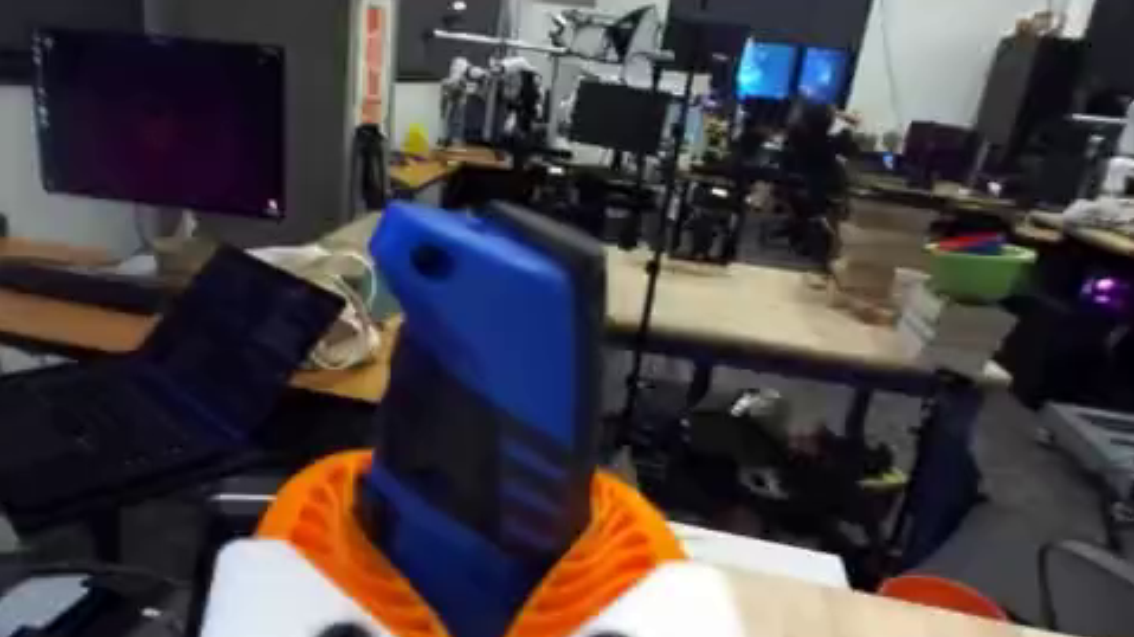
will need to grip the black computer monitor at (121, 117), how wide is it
Roughly 33.3 centimeters.
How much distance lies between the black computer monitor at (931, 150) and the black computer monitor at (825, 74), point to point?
Approximately 104.5 centimeters.
